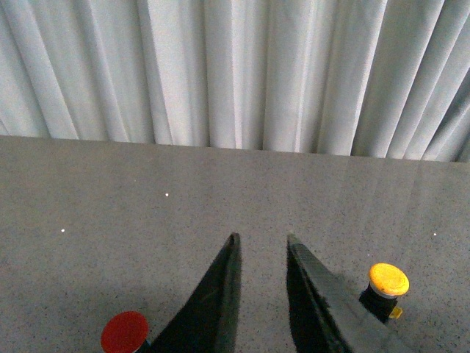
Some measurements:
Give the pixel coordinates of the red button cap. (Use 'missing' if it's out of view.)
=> (123, 332)
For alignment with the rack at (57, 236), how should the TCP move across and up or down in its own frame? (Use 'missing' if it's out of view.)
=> missing
